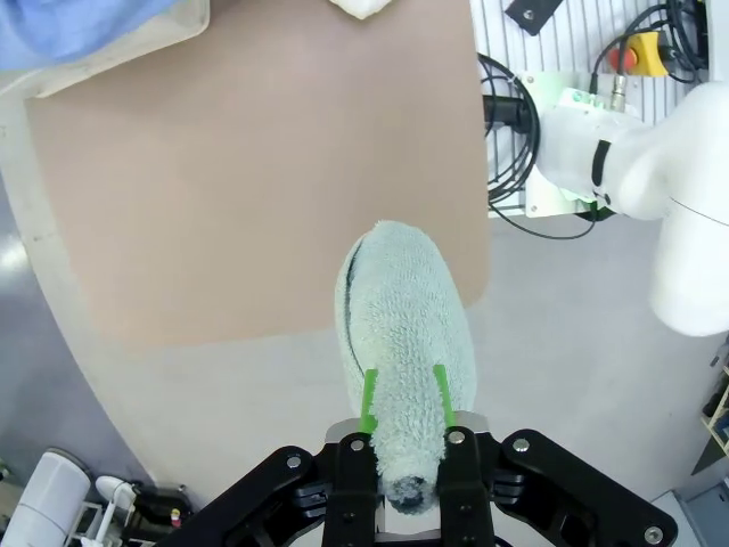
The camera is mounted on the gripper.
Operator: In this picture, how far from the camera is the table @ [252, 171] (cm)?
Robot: 47.0 centimeters.
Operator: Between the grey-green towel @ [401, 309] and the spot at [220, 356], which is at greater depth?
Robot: The spot at [220, 356].
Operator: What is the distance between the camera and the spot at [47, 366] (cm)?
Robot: 173.0 centimeters.
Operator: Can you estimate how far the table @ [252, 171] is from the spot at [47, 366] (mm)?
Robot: 2103 millimeters.
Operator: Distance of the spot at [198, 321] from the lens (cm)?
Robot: 56.1 centimeters.
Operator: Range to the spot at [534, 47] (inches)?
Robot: 20.8 inches.
